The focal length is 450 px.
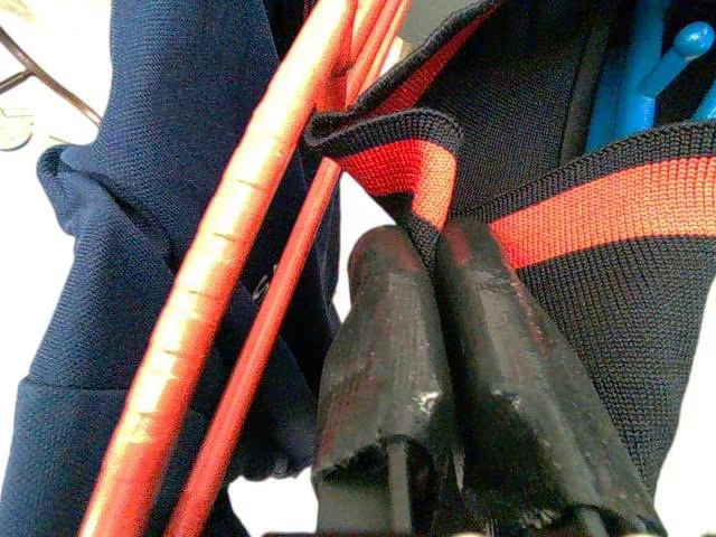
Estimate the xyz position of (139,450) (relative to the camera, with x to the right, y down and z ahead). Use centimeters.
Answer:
(-3.2, 2.8, 6.5)

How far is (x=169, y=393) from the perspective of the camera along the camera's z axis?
0.217ft

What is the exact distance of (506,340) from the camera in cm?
5.9

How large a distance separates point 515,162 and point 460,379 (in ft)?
0.245

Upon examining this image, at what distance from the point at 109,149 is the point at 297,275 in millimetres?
61

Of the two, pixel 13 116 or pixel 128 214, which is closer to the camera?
pixel 128 214

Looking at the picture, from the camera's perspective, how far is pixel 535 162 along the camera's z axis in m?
0.116

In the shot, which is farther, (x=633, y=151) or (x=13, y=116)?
(x=13, y=116)

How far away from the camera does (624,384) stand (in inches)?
3.31

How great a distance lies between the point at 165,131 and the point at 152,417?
89 mm

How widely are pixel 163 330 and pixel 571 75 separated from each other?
11.4 cm

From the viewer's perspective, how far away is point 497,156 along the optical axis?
0.117 meters

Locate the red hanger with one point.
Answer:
(241, 247)

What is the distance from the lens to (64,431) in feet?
0.352

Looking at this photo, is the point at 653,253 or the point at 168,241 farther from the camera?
the point at 168,241

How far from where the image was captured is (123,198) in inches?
4.80

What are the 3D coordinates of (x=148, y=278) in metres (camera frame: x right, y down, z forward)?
(-0.058, 0.005, 0.124)

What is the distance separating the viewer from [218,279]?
0.229 ft
